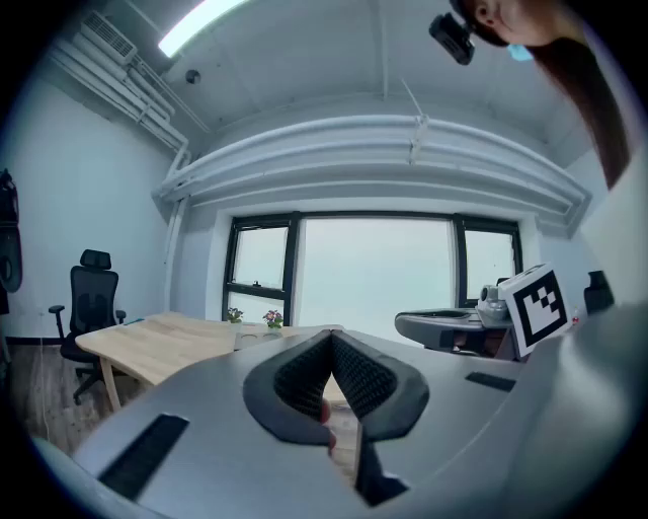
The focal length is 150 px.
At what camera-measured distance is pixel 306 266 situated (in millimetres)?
1600

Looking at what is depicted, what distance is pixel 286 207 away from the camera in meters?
1.525

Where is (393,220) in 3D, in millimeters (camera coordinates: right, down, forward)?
(675, -378, 1438)

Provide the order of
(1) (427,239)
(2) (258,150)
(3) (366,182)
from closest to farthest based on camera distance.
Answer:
(2) (258,150)
(3) (366,182)
(1) (427,239)

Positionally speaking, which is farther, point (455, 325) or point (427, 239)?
point (427, 239)

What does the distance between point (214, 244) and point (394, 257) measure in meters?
2.015

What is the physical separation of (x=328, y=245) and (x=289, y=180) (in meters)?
0.767

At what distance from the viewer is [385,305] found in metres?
1.357

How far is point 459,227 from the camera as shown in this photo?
1.204 metres

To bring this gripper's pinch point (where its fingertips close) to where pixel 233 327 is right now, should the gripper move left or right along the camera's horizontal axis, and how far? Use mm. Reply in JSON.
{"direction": "left", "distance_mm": 539}

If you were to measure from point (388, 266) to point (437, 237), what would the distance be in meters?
0.591

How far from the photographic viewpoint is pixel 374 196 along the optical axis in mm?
1170

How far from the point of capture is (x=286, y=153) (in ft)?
3.402

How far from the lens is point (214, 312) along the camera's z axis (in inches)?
62.27

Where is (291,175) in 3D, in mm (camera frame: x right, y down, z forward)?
(-335, -791, 1346)

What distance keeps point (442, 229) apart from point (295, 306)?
1716mm

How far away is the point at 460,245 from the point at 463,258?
0.129m

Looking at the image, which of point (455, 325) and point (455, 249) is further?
point (455, 249)

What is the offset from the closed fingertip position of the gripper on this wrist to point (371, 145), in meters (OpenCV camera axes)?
(0.306, -0.840, 0.793)

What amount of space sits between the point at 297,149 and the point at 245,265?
4.722 feet

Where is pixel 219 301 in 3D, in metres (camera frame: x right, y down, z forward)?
(-1.349, 0.550, 1.666)

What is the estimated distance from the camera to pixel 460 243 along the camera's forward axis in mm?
1187

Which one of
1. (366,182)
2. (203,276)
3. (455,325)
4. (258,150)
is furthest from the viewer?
(203,276)

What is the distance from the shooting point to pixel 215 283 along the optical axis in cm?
161.7

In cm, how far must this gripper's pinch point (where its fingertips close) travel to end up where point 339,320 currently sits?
145.0

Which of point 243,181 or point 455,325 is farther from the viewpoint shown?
point 243,181

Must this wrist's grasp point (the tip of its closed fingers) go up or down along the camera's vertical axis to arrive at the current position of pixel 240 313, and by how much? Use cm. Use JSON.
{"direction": "down", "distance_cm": 27.5}
